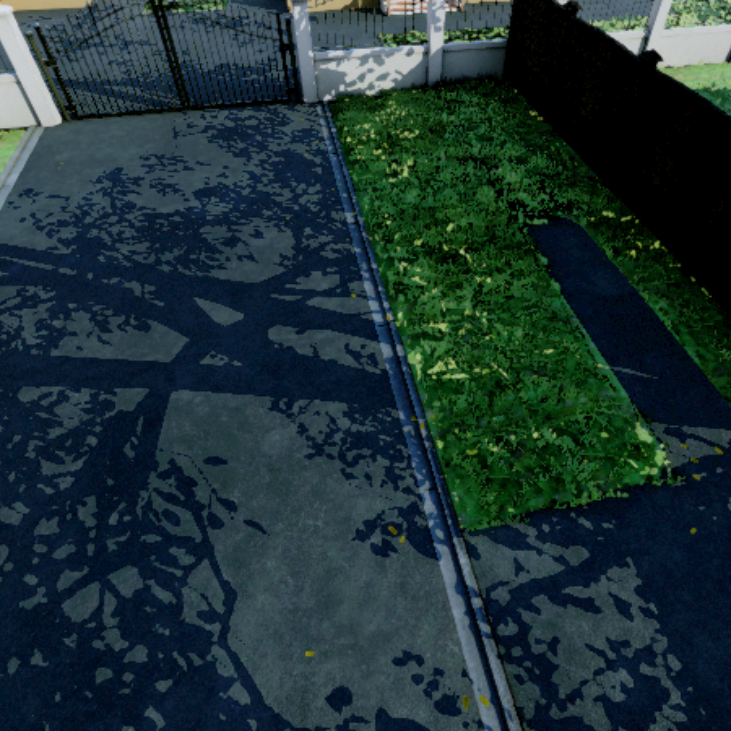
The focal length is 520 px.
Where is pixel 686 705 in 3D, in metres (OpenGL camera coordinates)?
(2.92, -3.05, -4.80)

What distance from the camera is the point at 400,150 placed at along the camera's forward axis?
1139 centimetres

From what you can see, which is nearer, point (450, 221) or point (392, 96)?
point (450, 221)

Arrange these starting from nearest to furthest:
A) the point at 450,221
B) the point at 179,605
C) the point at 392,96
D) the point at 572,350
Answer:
the point at 179,605 → the point at 572,350 → the point at 450,221 → the point at 392,96

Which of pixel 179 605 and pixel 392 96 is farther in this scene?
pixel 392 96

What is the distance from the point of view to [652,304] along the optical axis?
7957 millimetres

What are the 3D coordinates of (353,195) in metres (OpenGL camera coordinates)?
(-0.22, 3.51, -10.39)

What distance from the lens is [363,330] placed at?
8.05 meters

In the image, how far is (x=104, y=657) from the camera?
546cm

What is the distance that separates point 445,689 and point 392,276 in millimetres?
5670

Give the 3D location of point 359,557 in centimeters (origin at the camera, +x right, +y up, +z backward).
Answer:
(-3, -206, -589)

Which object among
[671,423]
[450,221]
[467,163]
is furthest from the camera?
[467,163]

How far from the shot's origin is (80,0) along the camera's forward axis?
19078 millimetres

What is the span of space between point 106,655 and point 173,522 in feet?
4.31

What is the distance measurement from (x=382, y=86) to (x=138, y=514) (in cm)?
1206

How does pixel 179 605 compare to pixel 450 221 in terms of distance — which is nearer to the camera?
pixel 179 605

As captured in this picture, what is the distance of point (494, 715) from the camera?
4.97m

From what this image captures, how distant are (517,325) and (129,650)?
6165 millimetres

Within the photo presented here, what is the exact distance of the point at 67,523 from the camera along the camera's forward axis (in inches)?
249

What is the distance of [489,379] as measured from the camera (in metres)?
7.27

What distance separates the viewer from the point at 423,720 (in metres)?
4.97

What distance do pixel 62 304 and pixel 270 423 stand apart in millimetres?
4314

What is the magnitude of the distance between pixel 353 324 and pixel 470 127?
6.95m
